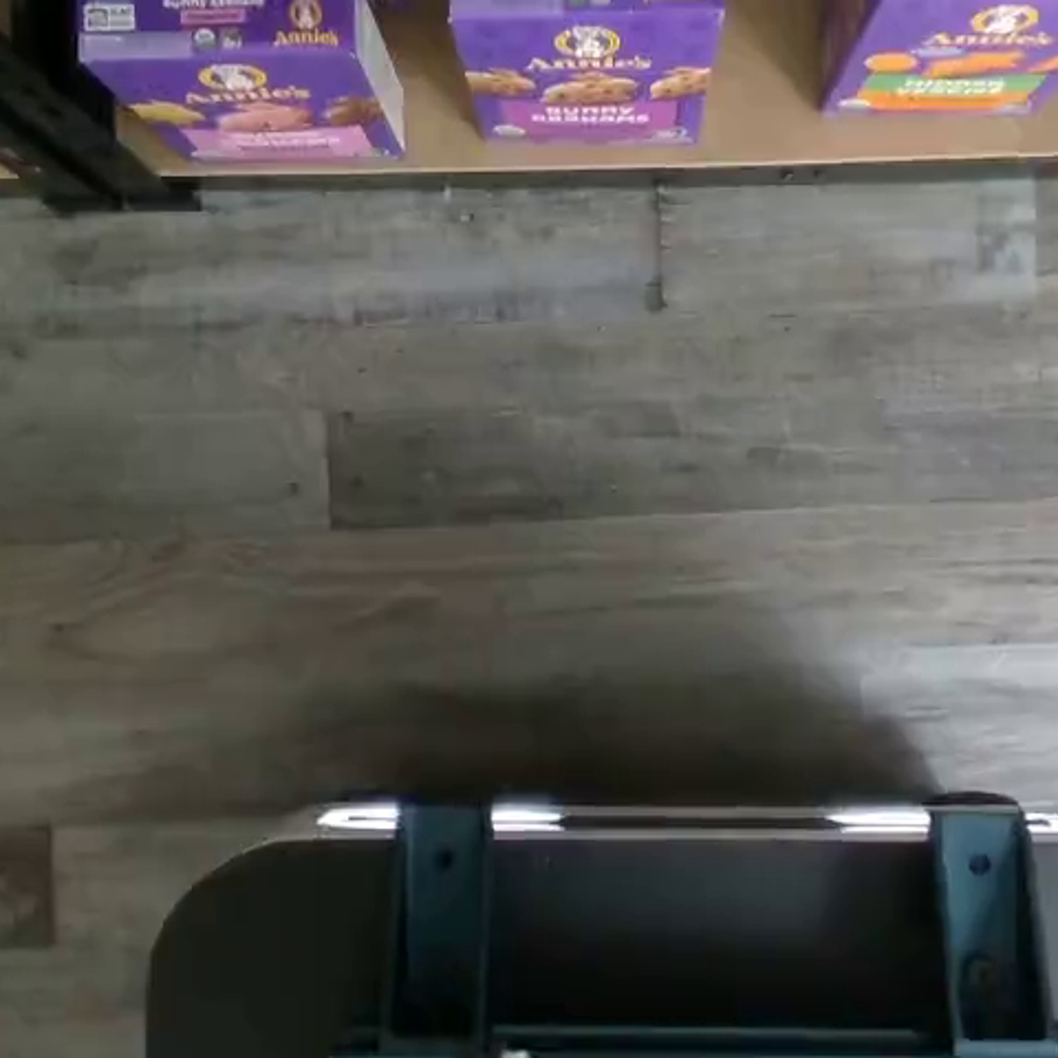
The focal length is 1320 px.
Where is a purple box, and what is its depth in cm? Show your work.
Location: (563, 71)
Edge pixels: (468, 72), (710, 72)
Apparent size = 710 − 468 = 242 px
Physical size ≈ 13.4 cm
Distance = focal length × physical size / apparent size = 1320 × 13.4 / 242 = 73.1 cm
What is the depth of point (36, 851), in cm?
92.5
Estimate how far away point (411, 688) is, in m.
0.929
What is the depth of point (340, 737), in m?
0.929
